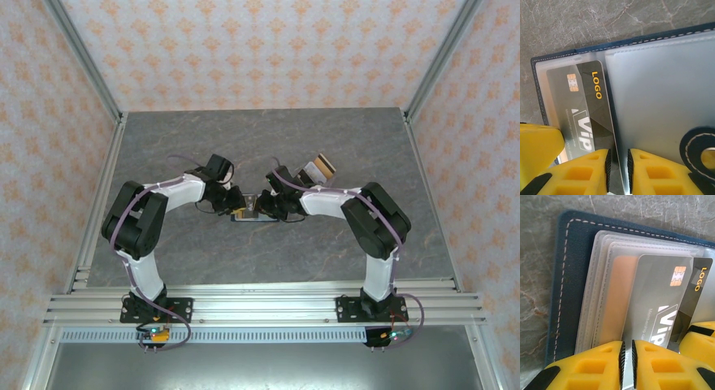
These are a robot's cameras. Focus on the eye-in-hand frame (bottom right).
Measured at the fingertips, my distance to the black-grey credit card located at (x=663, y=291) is 3.6 cm.
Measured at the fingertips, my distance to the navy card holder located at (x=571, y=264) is 5.4 cm.
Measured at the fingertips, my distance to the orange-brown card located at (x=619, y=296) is 3.2 cm.
